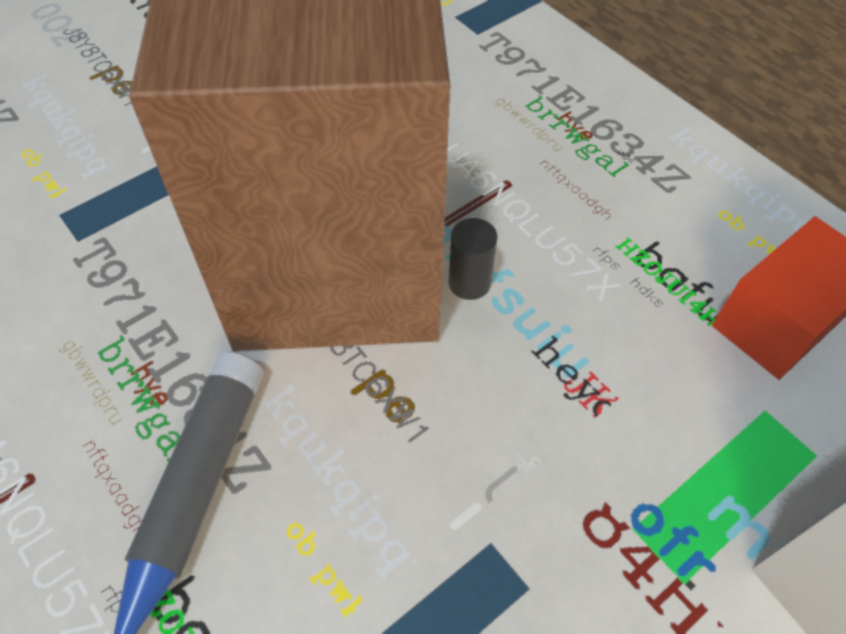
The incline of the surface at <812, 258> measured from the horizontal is 0°.
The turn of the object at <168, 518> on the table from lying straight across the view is 76°.
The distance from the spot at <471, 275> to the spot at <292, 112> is 11.6 centimetres.
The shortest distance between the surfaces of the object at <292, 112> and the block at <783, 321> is 10.8 centimetres.
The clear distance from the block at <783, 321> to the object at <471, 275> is 8.8 centimetres.
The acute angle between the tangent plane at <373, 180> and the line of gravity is 0°.
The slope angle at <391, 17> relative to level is 0°.
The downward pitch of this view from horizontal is 57°.
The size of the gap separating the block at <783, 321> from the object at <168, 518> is 17.5 centimetres.
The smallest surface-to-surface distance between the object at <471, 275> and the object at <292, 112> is 0.6 centimetres.
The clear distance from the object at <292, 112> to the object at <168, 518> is 0.8 centimetres.
